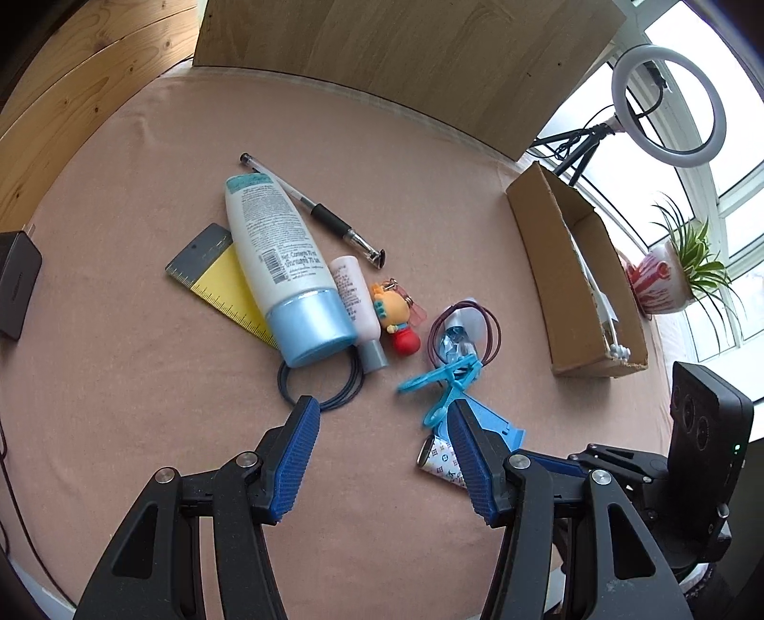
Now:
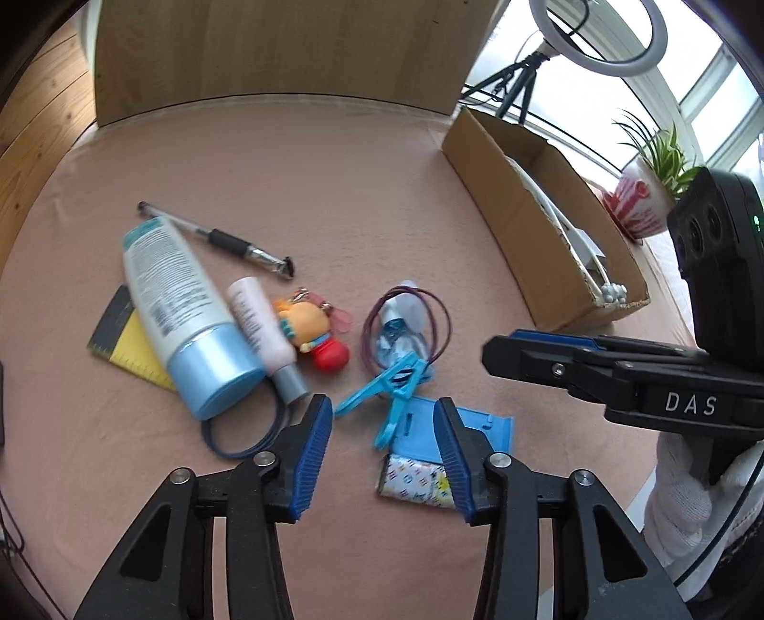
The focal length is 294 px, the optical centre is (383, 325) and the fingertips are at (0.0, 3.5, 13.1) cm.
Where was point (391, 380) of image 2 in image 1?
[453, 372]
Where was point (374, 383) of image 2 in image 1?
[440, 371]
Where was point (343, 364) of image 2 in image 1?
[414, 351]
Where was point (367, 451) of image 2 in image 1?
[416, 428]
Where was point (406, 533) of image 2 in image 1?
[429, 506]
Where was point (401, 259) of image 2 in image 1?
[464, 280]
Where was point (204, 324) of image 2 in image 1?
[316, 284]
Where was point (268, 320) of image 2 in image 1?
[365, 298]
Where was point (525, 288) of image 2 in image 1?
[551, 331]
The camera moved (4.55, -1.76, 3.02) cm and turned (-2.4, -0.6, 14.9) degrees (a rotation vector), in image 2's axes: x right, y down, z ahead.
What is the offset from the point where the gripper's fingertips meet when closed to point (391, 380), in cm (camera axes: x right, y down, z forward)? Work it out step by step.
Same point in image 1: (453, 372)
Lens distortion: small
Corrected for the turn = (453, 372) rotated by (2.4, 0.6, -14.9) degrees = (464, 340)
Disparity in x = 464 - 391 = 73 px
Pixels from centre = 464 - 383 = 81 px
Depth = (focal length * move right - pixels from centre * move ahead) / disparity = (294 * 4.55 - 81 * 3.02) / 73 = (1337.7 - 244.62) / 73 = 1093.08 / 73 = 15.0 cm
Right of the camera = (x - centre x) * depth / focal length = (391 - 383) * 15.0 / 294 = 0.4 cm
Down from the camera = (y - centre y) * depth / focal length = (380 - 325) * 15.0 / 294 = 2.8 cm
Offset = (right, down, depth) - fingertips = (0.4, 2.8, 15.0) - (0.0, 3.5, 13.1) = (0.4, -0.7, 1.9) cm
If I closed now, would that point be between the fingertips? no
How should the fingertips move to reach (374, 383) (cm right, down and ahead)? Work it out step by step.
Same point in image 1: (440, 371)
Lens distortion: small
Corrected for the turn = (440, 371) rotated by (2.4, 0.6, -14.9) degrees = (451, 342)
Disparity in x = 451 - 374 = 77 px
Pixels from centre = 451 - 383 = 68 px
Depth = (focal length * move right - pixels from centre * move ahead) / disparity = (294 * 4.55 - 68 * 3.02) / 77 = (1337.7 - 205.36) / 77 = 1132.34 / 77 = 14.7 cm
Right of the camera = (x - centre x) * depth / focal length = (374 - 383) * 14.7 / 294 = -0.4 cm
Down from the camera = (y - centre y) * depth / focal length = (383 - 325) * 14.7 / 294 = 2.9 cm
Offset = (right, down, depth) - fingertips = (-0.4, 2.9, 14.7) - (0.0, 3.5, 13.1) = (-0.4, -0.6, 1.6) cm
If I closed now, would that point be between the fingertips? no
